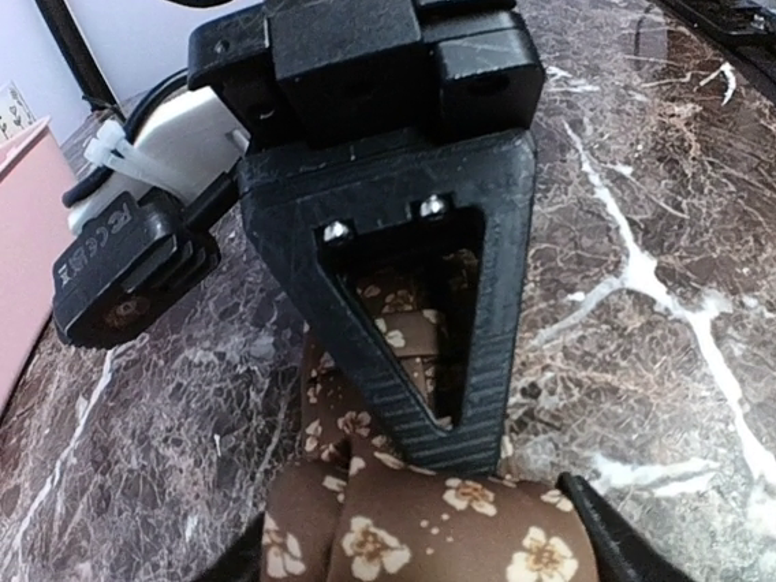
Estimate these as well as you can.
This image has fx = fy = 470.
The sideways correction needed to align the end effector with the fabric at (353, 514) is 1.3 cm to the left.
